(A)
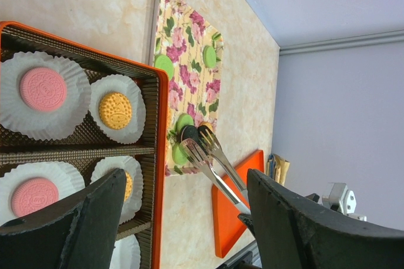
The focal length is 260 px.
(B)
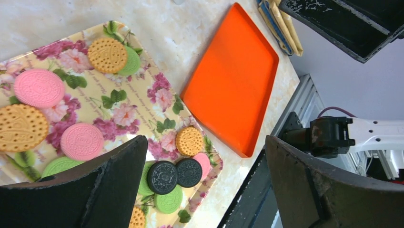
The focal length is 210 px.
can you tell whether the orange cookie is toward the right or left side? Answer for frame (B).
left
